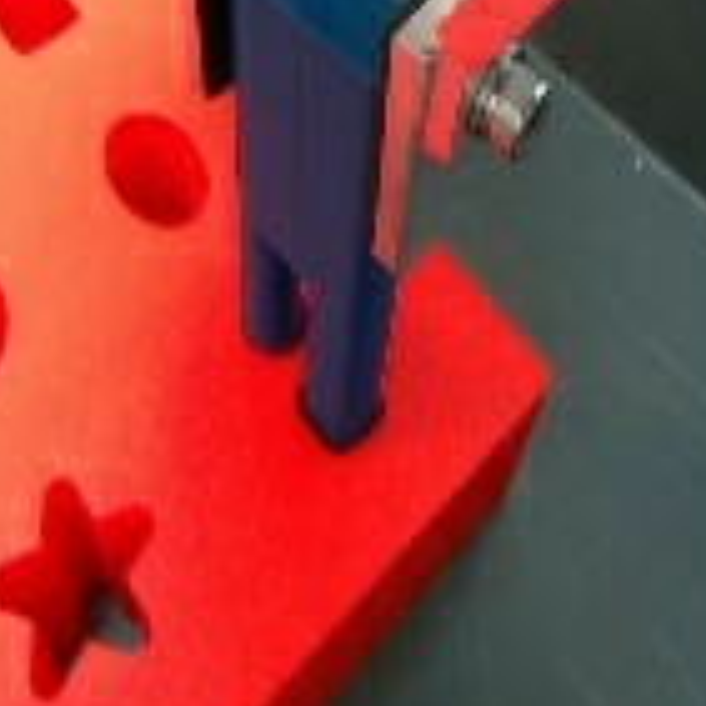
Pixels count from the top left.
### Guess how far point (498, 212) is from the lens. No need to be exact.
29 centimetres

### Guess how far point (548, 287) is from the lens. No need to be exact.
28 centimetres

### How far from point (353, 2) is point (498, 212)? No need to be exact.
18 centimetres

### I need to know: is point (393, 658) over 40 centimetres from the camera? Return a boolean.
false

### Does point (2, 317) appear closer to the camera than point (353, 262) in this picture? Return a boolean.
false

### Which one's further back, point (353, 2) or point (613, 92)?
point (613, 92)

